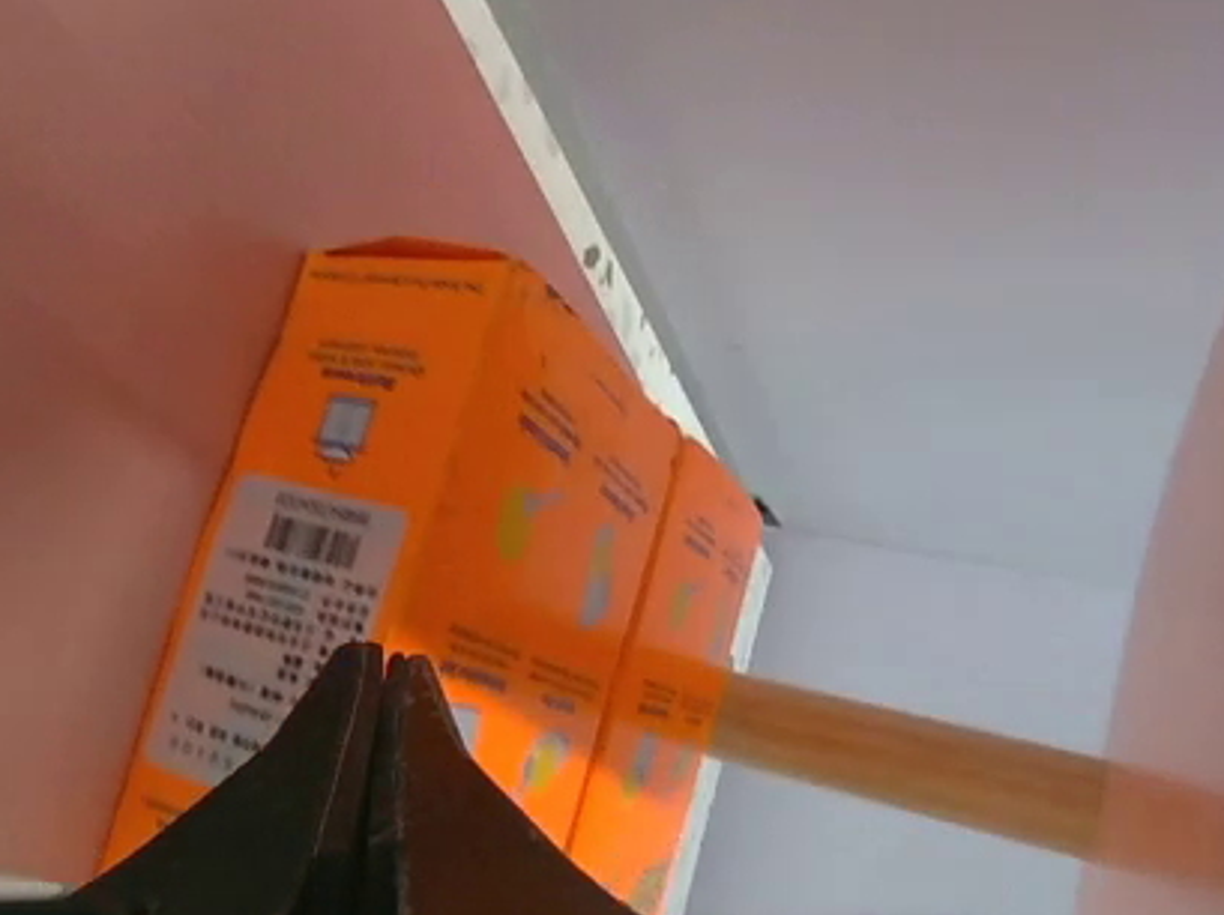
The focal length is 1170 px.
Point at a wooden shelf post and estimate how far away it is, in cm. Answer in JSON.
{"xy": [968, 775], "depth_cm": 34.2}
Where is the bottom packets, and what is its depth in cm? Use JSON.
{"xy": [456, 536], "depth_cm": 19.4}
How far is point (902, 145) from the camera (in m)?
0.40
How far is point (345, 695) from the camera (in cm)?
12.6
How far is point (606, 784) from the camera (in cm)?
27.5
